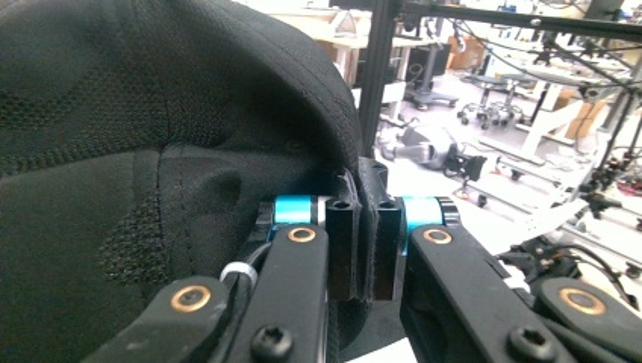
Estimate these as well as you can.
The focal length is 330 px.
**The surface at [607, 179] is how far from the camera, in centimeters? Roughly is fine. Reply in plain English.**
The camera is separated from the surface at [607, 179] by 183 cm.

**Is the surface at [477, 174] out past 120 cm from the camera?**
yes

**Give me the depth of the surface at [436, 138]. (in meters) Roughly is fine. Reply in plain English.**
In camera coordinates, the surface at [436, 138] has a depth of 2.12 m.

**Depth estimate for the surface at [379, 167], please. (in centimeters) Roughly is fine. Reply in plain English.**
Measured from the camera, the surface at [379, 167] is 12 cm away.

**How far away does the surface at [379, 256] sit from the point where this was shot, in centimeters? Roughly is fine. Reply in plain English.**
Relative to the camera, the surface at [379, 256] sits at a depth of 9 cm.

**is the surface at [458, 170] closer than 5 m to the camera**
yes

